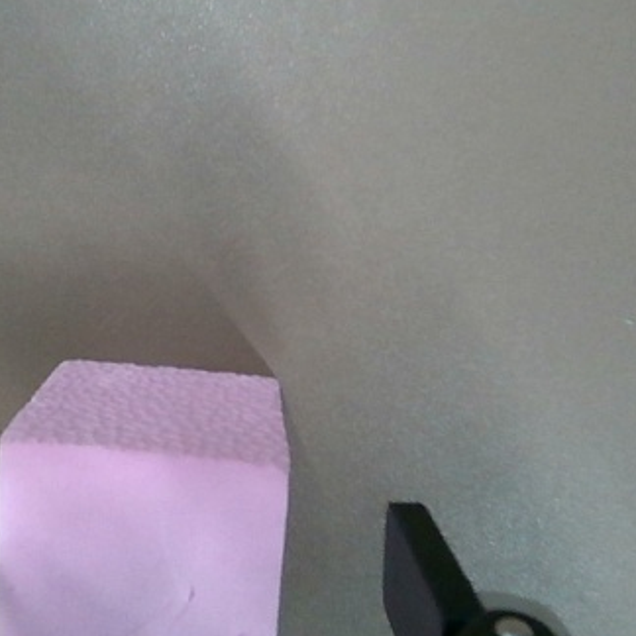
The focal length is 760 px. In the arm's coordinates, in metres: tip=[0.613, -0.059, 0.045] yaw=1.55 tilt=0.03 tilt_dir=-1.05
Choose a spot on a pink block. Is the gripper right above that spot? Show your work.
Pink block: at (140, 505)
Spot straight below the gripper: (162, 541)
Offset right in the image: about -0.003 m
Offset up in the image: about 0.013 m
Image right, in the arm's axes = (cos(yaw), sin(yaw)) = (cos(1.55), sin(1.55)) = (0.021, 1.000)
Image up, in the arm's axes = (-sin(yaw), cos(yaw)) = (-1.000, 0.021)
Move = offset right * image right + offset up * image up = -0.003 * (0.021, 1.000) + 0.013 * (-1.000, 0.021) = (-0.013, -0.003) m
Goal = tip + move = (0.613, -0.059) + (-0.013, -0.003) = (0.600, -0.062) m
Length of the move = sqrt((-0.013)^2 + (-0.003)^2) = 0.013 m
Lined up (within 0.02 m)? 0.013 < 0.02, so yes
